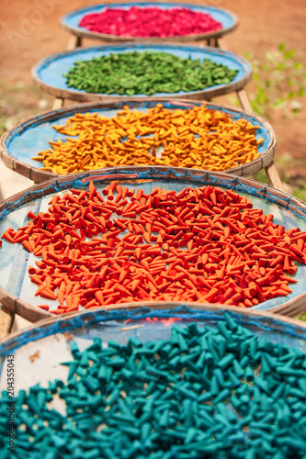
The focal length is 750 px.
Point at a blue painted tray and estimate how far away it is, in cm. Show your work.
Position in the image: (67, 60)
Opposite edges: (32, 72), (249, 69)
Apparent size = sqrt((249 - 32)**2 + (72 - 69)**2) = 217 px
Actual size ~ 64.0 cm
Distance from the camera = focal length * actual size / apparent size = 750 * 64.0 / 217 = 221.2 cm
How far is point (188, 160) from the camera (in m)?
1.66
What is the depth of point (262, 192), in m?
1.56
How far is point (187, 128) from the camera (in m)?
1.77
